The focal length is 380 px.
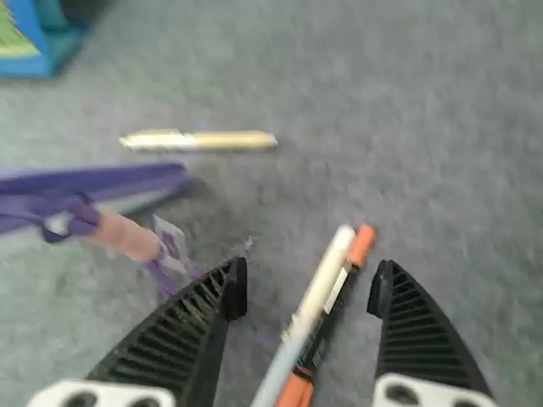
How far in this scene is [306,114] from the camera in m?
0.300

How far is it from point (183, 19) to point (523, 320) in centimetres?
38.9

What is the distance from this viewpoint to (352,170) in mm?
269

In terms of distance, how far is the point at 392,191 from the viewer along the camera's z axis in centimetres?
25.4

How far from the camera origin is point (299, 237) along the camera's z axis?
0.260m

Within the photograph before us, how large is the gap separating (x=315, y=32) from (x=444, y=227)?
20.3cm

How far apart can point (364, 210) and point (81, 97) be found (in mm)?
309

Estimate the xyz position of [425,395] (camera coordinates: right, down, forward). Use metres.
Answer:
(0.027, 0.036, 0.072)

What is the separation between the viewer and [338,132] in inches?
11.21

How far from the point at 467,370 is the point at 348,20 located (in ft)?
1.030

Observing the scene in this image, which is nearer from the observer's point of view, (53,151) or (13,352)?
(13,352)

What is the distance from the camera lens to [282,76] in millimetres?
323

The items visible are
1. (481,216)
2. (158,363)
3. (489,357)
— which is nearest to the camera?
(158,363)

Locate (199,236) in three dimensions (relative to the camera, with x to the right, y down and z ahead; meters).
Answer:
(-0.060, 0.024, 0.283)

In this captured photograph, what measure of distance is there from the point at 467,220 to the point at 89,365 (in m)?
0.269

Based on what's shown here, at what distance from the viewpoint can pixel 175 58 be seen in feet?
1.220

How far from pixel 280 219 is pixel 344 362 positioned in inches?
3.97

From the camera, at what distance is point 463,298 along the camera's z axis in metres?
0.217

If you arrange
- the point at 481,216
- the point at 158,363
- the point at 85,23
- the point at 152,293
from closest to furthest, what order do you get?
the point at 158,363
the point at 481,216
the point at 152,293
the point at 85,23

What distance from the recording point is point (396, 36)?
12.08 inches

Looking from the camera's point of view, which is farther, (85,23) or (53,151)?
(85,23)

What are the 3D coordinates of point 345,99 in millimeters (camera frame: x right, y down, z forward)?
(50, -81, 296)

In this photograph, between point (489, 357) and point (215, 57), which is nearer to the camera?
point (489, 357)
